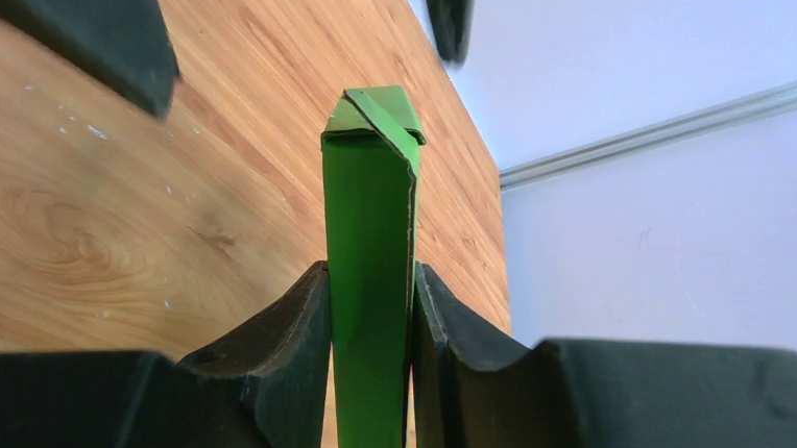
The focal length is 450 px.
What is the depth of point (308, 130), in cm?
32.5
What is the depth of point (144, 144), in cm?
20.5
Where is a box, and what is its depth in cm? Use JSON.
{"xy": [368, 194], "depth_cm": 11.0}
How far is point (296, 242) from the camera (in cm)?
28.3
